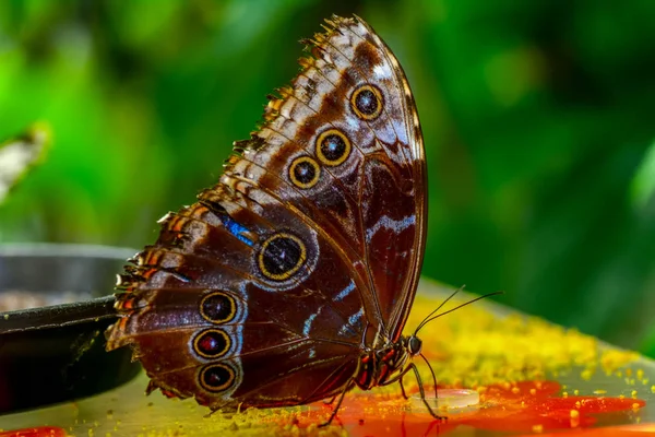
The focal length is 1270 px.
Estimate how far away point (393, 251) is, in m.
0.235
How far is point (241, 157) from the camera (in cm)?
23.6
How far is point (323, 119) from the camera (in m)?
0.234
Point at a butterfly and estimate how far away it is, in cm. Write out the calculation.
Pixel: (294, 246)
Endpoints: (202, 403), (395, 59)
Size in pixels = √((395 − 202)² + (403 − 59)²) = 394 px
Actual size ≈ 7.3 cm
Depth = focal length × actual size / size in pixels = 1270 × 7.3 / 394 = 23.5 cm
